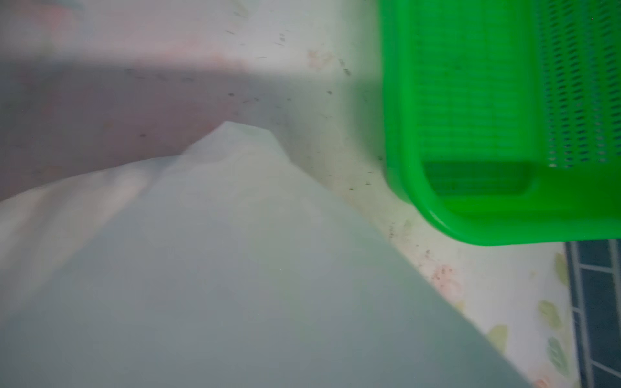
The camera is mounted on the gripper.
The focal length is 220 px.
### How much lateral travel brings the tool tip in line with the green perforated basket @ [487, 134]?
Right 215 millimetres

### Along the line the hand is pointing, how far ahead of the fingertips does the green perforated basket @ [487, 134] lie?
212 millimetres

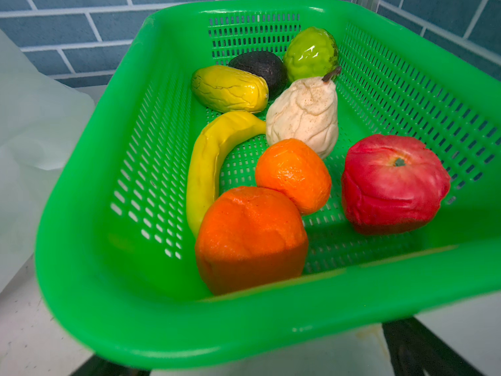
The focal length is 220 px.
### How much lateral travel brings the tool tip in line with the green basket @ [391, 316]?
Right 40 millimetres

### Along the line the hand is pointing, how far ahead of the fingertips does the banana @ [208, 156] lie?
127 millimetres

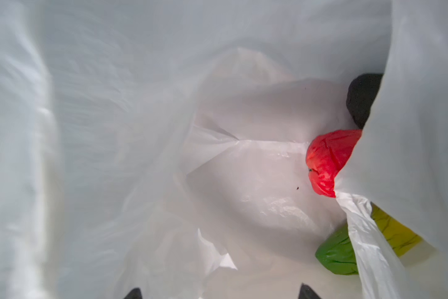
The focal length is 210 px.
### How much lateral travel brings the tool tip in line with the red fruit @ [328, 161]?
Right 112 millimetres

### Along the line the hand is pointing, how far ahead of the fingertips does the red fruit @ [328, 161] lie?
128 millimetres

